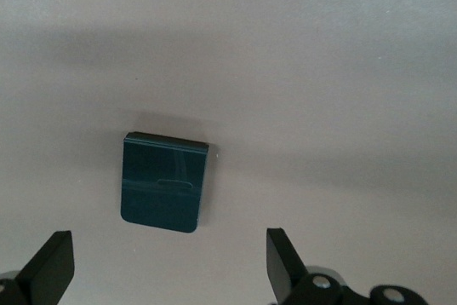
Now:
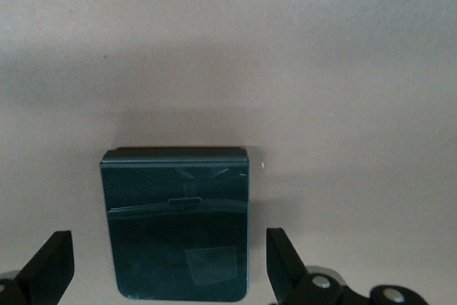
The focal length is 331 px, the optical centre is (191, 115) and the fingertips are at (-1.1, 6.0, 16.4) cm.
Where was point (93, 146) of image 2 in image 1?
[117, 129]
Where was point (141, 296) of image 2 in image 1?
[135, 221]
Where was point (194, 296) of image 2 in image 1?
[166, 226]
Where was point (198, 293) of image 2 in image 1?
[169, 224]
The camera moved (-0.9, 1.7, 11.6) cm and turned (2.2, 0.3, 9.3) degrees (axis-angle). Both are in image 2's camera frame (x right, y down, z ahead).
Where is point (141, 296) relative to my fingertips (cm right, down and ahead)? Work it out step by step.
In image 1: (135, 221)
Lens distortion: small
With the camera's turn undone = (135, 221) rotated by (-2.2, -0.3, -9.3) degrees = (152, 243)
Parallax in y = 243 - 296 = -53 px
Pixels from centre = 243 - 115 = 128 px
Depth = (focal length · move down - pixels from centre · move ahead) / parallax = (331 · 1.7 - 128 · 11.6) / (-53) = (562.7 - 1484.8) / (-53) = -922.1 / (-53) = 17.4 cm
Right of the camera = (x - centre x) · depth / focal length = (141 - 191) · 17.4 / 331 = -2.6 cm
Down from the camera = (y - centre y) · depth / focal length = (296 - 115) · 17.4 / 331 = 9.5 cm
Offset = (right, down, depth) - fingertips = (-2.6, 9.5, 17.4) - (-1.1, 6.0, 16.4) = (-1.5, 3.5, 1.0) cm
Between the fingers? no
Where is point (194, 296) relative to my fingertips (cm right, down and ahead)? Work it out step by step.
In image 1: (166, 226)
Lens distortion: small
With the camera's turn undone = (166, 226) rotated by (-2.2, -0.3, -9.3) degrees = (183, 243)
Parallax in y = 243 - 296 = -53 px
Pixels from centre = 243 - 115 = 128 px
Depth = (focal length · move down - pixels from centre · move ahead) / parallax = (331 · 1.7 - 128 · 11.6) / (-53) = (562.7 - 1484.8) / (-53) = -922.1 / (-53) = 17.4 cm
Right of the camera ≈ 0.1 cm
Down from the camera ≈ 9.7 cm
Offset = (right, down, depth) - fingertips = (0.1, 9.7, 17.4) - (-1.1, 6.0, 16.4) = (1.2, 3.7, 1.0) cm
Between the fingers? no
